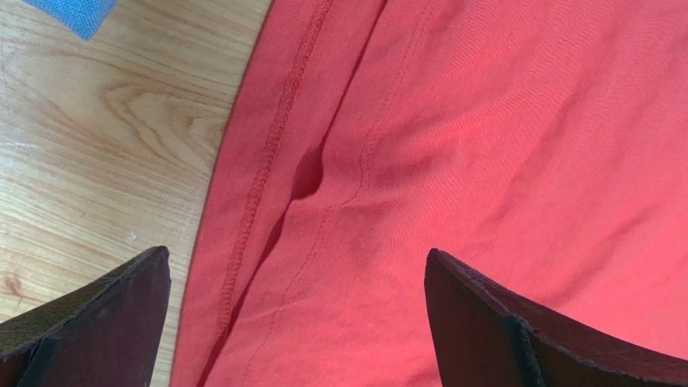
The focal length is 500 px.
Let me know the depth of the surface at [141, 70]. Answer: 171 mm
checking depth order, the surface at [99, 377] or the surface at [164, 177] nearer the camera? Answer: The surface at [99, 377]
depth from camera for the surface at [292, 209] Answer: 213 mm
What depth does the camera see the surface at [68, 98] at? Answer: 163 mm
